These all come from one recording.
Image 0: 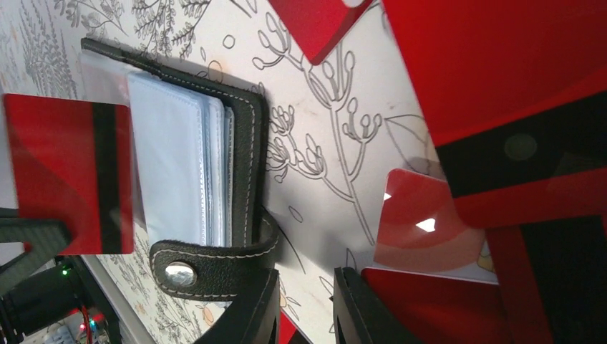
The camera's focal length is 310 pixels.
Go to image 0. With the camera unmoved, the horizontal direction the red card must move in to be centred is right.
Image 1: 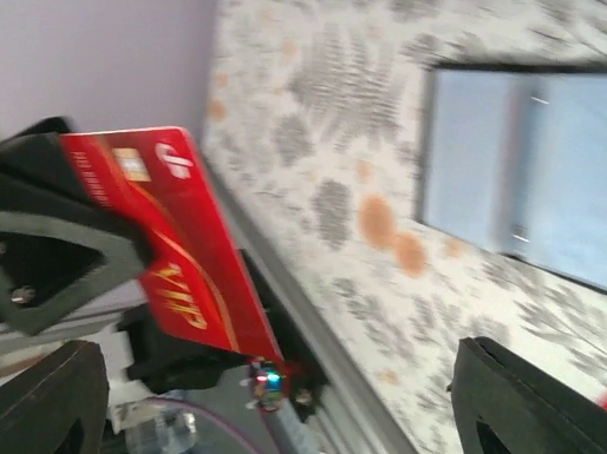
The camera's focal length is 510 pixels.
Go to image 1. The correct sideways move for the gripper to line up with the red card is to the left.
